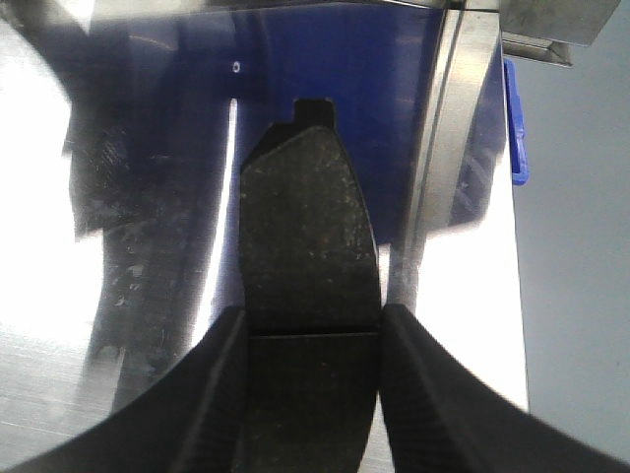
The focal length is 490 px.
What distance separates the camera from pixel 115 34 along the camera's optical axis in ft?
1.705

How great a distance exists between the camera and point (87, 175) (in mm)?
417

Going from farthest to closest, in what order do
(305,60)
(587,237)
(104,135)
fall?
(587,237)
(305,60)
(104,135)

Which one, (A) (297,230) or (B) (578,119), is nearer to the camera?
(A) (297,230)

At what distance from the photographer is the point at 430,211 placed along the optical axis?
15.48 inches

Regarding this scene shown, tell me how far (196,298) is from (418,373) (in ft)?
0.931

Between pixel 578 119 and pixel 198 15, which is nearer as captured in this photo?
pixel 198 15

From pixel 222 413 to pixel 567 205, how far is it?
1292 millimetres

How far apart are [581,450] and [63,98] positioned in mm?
513

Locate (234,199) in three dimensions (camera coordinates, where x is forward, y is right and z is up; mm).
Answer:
(380, -62, 16)

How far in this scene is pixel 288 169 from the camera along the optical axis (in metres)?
0.115

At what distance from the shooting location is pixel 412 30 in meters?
0.520

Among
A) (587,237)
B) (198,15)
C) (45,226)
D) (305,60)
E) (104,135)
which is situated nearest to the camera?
(45,226)

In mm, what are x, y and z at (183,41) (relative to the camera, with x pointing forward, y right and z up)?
(512, -136, 186)

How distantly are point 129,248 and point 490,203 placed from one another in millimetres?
287

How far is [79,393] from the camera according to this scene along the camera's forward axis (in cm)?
31.6

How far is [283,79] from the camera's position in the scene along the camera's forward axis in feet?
1.579

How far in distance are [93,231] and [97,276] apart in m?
0.042

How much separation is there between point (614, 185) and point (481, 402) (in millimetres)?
1405

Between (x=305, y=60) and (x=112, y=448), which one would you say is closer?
(x=112, y=448)

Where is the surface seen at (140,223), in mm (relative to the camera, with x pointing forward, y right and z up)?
(387, -138, -2)

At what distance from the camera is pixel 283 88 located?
0.474 metres

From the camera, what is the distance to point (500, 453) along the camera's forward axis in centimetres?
6.1
